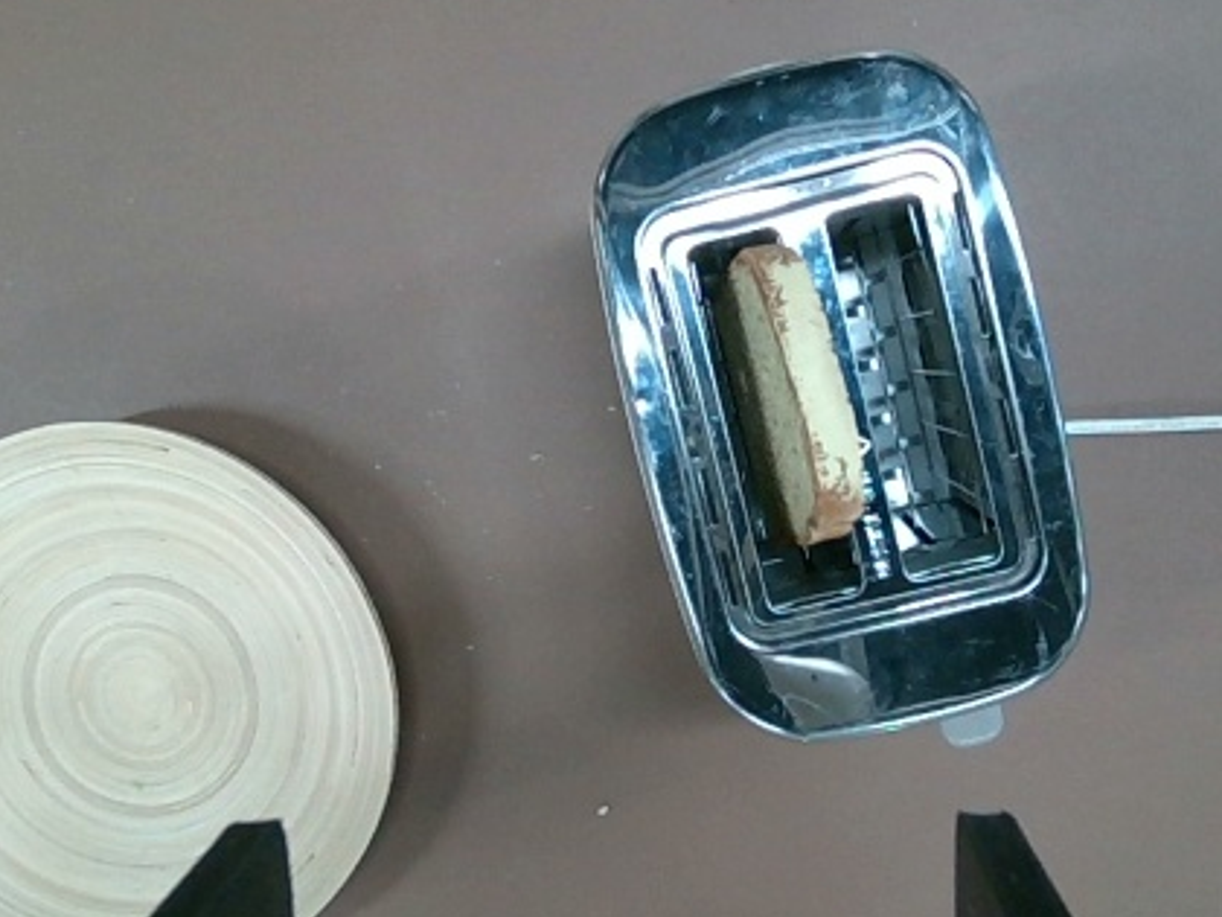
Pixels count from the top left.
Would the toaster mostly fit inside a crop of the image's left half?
no
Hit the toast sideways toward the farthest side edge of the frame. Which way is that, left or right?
left
